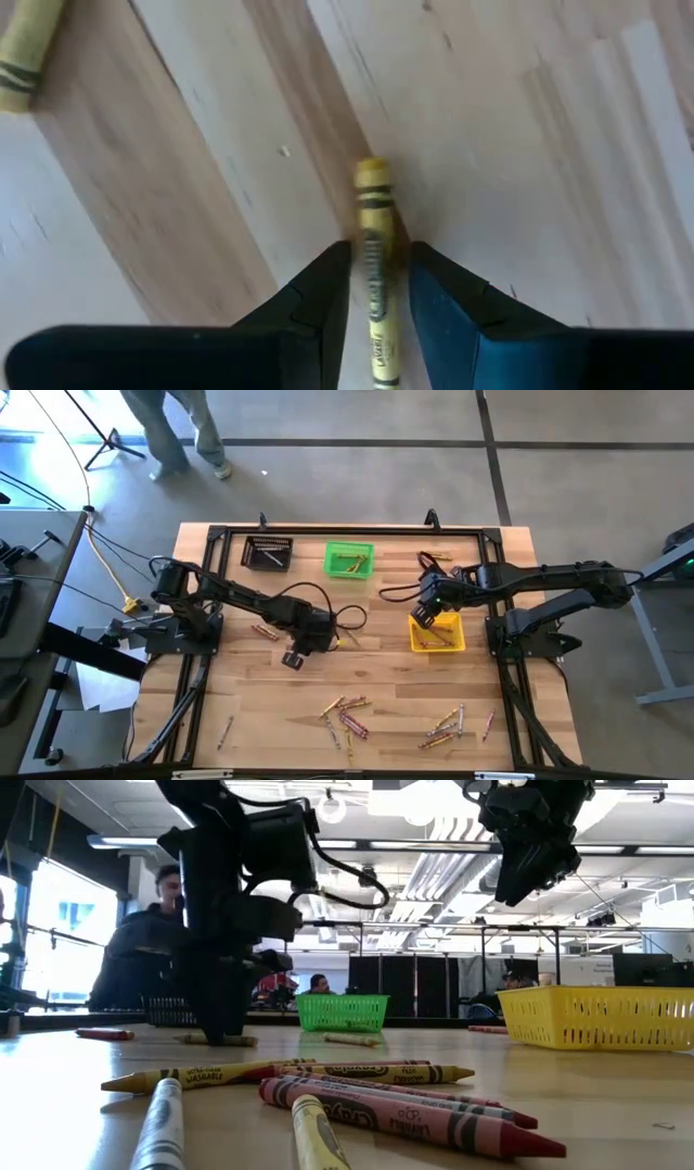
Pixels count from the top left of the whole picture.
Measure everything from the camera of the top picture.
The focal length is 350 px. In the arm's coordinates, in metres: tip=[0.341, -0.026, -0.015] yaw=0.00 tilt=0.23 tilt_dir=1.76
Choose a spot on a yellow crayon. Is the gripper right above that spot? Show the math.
Yellow crayon: at (374, 275)
Going straight down, the gripper lands at: (381, 259)
Offset right in the picture ≈ -0.002 m
Offset up in the picture ≈ -0.002 m
Picture right, in the arm's axes = (cos(yaw), sin(yaw)) = (cos(0.00), sin(0.00)) = (1.000, 0.000)
Picture up, in the arm's axes = (-sin(yaw), cos(yaw)) = (0.000, 1.000)
Move = offset right × picture right + offset up × picture up = -0.002 × (1.000, 0.000) + (-0.002) × (0.000, 1.000) = (-0.002, -0.002) m
New position = tip + move = (0.341, -0.026) + (-0.002, -0.002) = (0.339, -0.028) m
Length of the move = √((-0.002)² + (-0.002)²) = 0.003 m
Lined up (within 0.02 m)? 0.003 < 0.02, so yes
